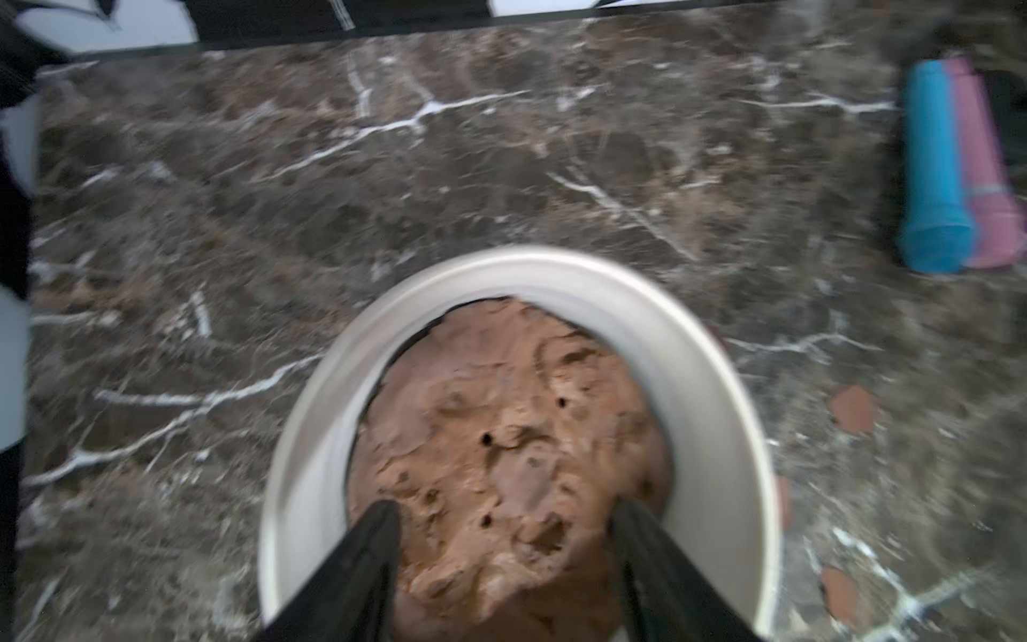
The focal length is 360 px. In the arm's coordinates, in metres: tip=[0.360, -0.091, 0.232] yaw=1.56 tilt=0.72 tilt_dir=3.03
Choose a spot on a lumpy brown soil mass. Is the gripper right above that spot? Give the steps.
Lumpy brown soil mass: at (508, 435)
Spot straight below the gripper: (487, 459)
Offset right in the image ≈ 0.012 m
Offset up in the image ≈ 0.011 m
Image right, in the arm's axes = (cos(yaw), sin(yaw)) = (cos(1.56), sin(1.56)) = (0.011, 1.000)
Image up, in the arm's axes = (-sin(yaw), cos(yaw)) = (-1.000, 0.011)
Move = offset right × image right + offset up × image up = 0.012 × (0.011, 1.000) + 0.011 × (-1.000, 0.011) = (-0.011, 0.012) m
New position = tip + move = (0.360, -0.091) + (-0.011, 0.012) = (0.349, -0.079) m
Distance to move = √((-0.011)² + 0.012²) = 0.016 m
Lined up (within 0.02 m)? 0.016 < 0.02, so yes
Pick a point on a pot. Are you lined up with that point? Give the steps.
Pot: at (722, 520)
Spot straight below the gripper: (487, 459)
Offset right in the image ≈ 0.110 m
Offset up in the image ≈ -0.023 m
Image right, in the arm's axes = (cos(yaw), sin(yaw)) = (cos(1.56), sin(1.56)) = (0.011, 1.000)
Image up, in the arm's axes = (-sin(yaw), cos(yaw)) = (-1.000, 0.011)
Move = offset right × image right + offset up × image up = 0.110 × (0.011, 1.000) + (-0.023) × (-1.000, 0.011) = (0.024, 0.110) m
New position = tip + move = (0.360, -0.091) + (0.024, 0.110) = (0.384, 0.019) m
Distance to move = √(0.024² + 0.110²) = 0.113 m
Lined up (within 0.02 m)? 0.113 ≥ 0.02, so no
